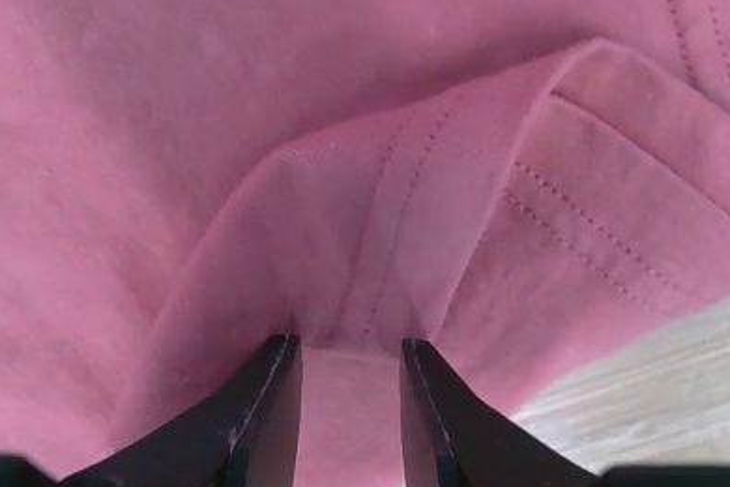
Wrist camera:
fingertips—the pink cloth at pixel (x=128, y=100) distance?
0.066 metres
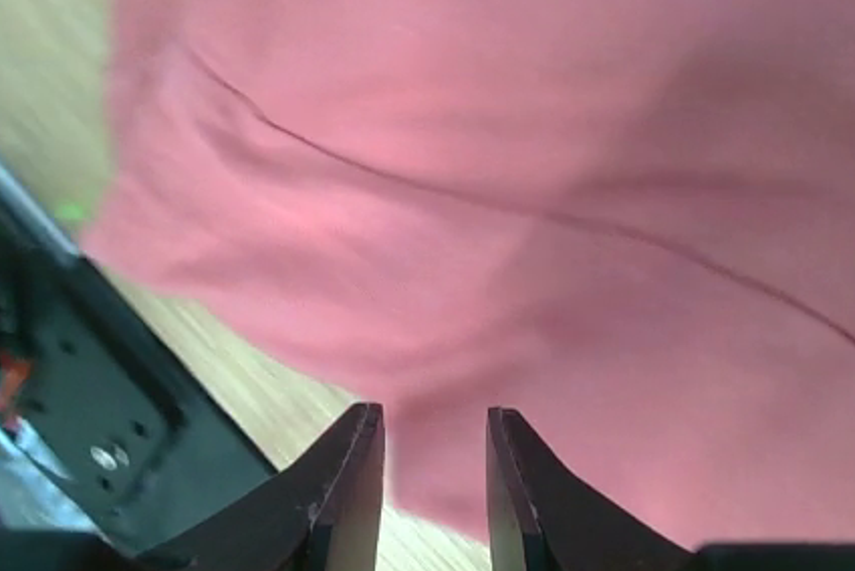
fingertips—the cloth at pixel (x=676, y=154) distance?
0.078 metres
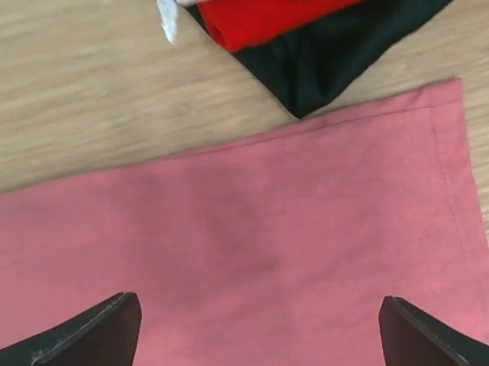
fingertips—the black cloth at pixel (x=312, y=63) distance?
0.149 metres
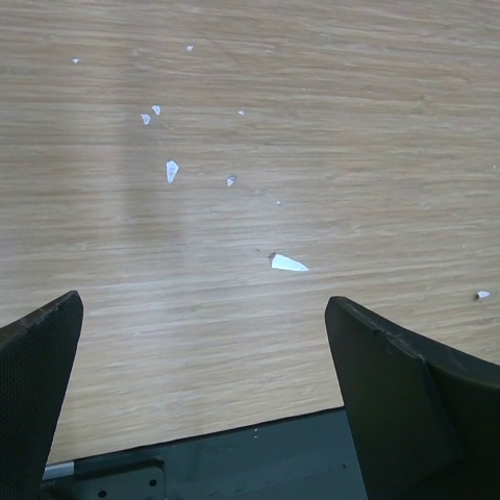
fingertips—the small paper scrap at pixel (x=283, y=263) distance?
0.206 metres
